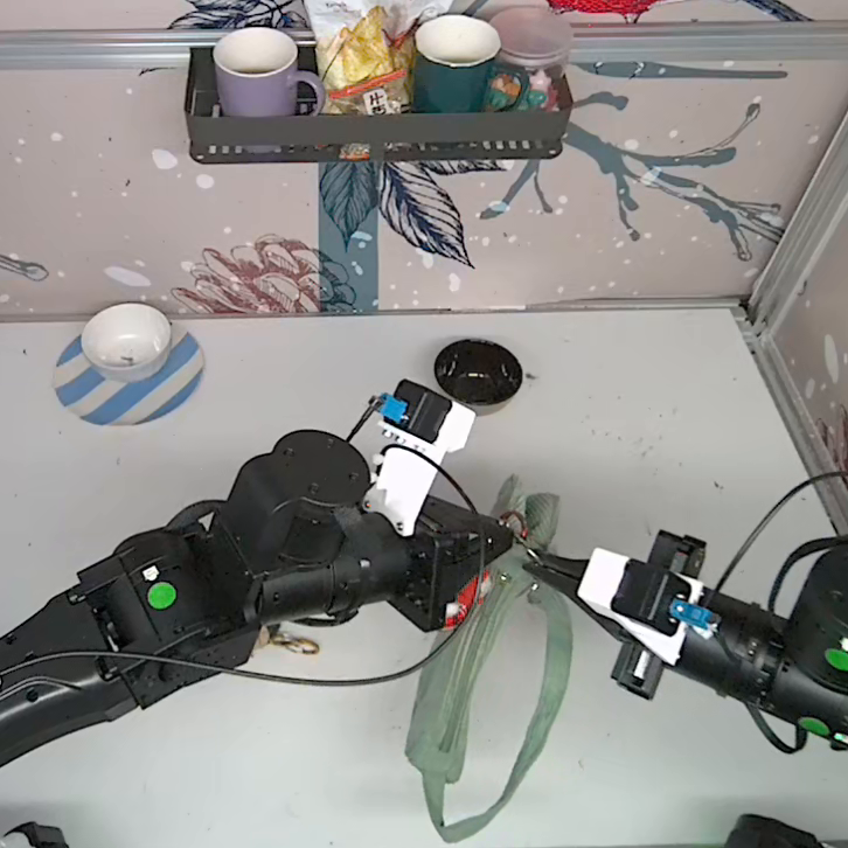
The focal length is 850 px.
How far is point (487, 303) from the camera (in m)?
1.27
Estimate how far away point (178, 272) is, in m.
1.23
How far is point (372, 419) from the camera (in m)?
0.53
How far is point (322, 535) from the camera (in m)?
0.46
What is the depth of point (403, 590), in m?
0.54
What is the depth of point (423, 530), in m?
0.52
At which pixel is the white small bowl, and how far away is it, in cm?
(129, 340), 116.1 cm
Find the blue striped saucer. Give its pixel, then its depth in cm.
(94, 395), 114.0 cm
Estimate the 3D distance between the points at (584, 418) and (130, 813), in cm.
71.2
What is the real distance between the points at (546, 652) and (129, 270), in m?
0.79
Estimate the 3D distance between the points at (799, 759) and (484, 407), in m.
0.50
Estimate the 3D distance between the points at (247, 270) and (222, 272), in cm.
3.6
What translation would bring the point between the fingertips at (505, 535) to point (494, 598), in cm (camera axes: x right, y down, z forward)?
-0.2, 5.2, 2.8
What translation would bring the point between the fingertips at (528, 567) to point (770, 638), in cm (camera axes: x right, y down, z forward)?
11.8, 2.2, -8.9
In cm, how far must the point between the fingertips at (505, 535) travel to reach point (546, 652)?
16.5
